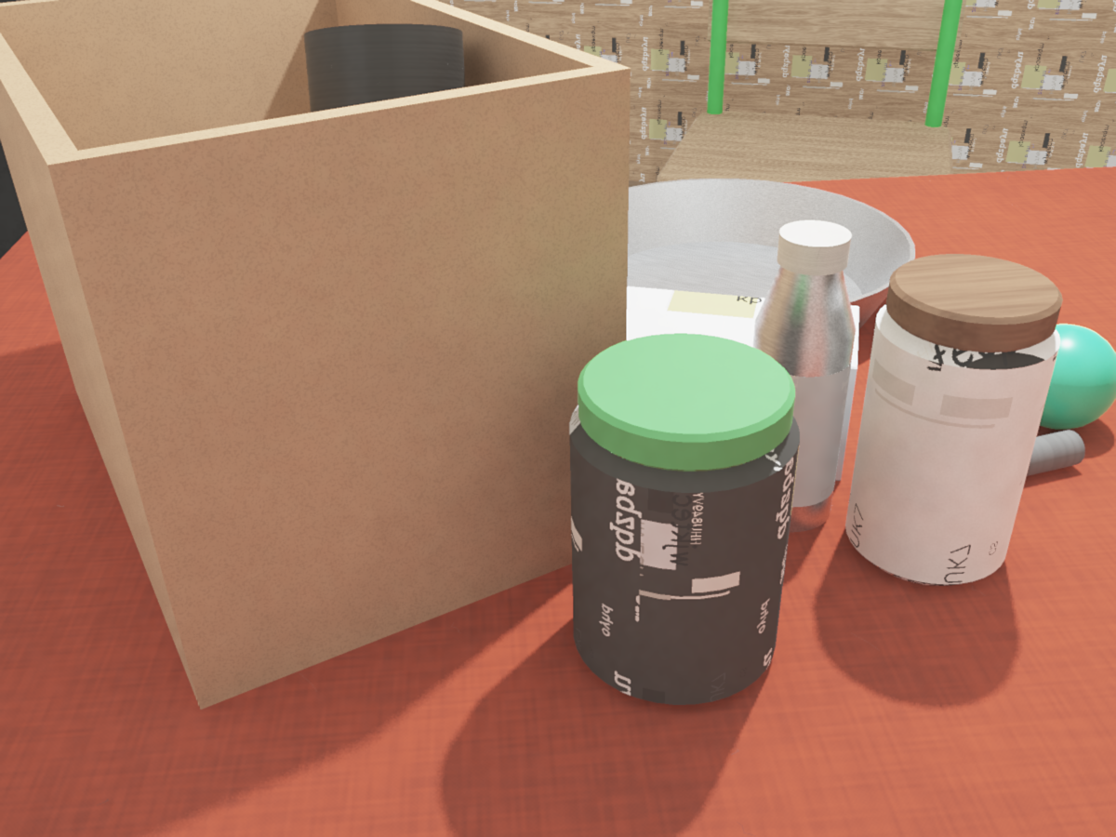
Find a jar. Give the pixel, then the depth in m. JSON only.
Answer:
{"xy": [681, 514], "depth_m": 0.357}

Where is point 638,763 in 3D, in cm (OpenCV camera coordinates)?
(3.0, 12.7, 38.8)

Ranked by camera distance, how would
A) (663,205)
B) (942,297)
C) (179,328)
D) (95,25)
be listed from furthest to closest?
1. (663,205)
2. (95,25)
3. (942,297)
4. (179,328)

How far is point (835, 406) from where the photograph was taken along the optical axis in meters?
0.472

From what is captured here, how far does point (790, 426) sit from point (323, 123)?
7.38 inches

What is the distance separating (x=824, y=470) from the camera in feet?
1.605

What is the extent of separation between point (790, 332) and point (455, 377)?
5.87 inches

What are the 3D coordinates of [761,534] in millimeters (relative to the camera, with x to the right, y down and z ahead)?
(72, 41, 371)

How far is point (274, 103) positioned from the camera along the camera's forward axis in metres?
0.613

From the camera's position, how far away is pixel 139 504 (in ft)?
1.262

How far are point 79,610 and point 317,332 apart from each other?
0.653 ft

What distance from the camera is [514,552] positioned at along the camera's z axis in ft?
1.527

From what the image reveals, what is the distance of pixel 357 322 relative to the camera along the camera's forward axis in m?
0.374

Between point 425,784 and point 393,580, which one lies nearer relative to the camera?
point 425,784

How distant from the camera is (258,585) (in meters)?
0.403

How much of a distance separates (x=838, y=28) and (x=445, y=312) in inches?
63.43

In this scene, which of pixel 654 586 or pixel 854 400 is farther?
pixel 854 400

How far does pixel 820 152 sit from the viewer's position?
1.705 meters
